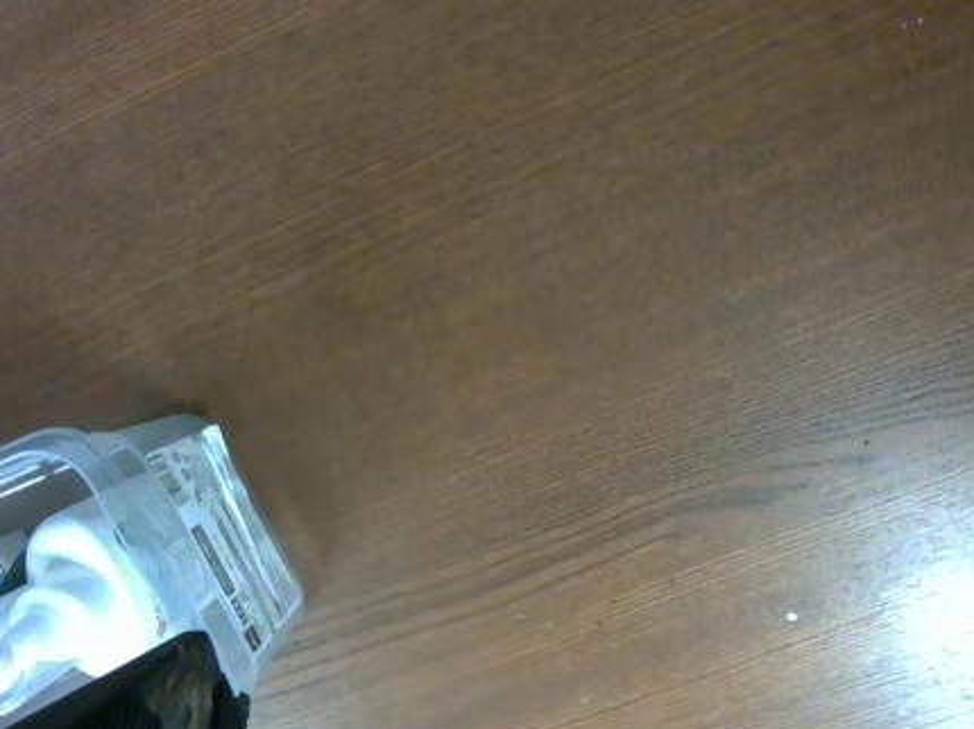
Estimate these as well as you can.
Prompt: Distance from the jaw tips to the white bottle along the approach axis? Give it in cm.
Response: 11.9 centimeters forward.

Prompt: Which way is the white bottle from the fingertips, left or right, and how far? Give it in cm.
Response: Around 16.6 centimeters left.

